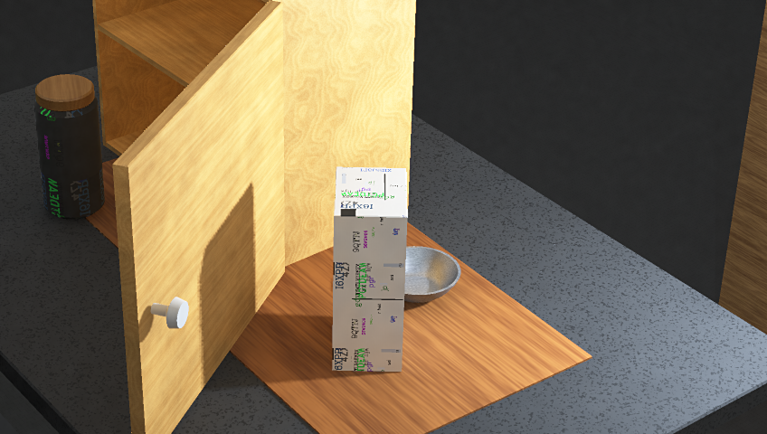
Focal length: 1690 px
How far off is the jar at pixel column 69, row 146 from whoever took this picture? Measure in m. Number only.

1.82

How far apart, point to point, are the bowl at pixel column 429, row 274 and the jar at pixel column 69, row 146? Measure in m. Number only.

0.41

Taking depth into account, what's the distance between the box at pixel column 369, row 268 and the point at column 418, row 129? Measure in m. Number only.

0.51

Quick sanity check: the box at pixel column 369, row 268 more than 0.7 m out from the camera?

yes

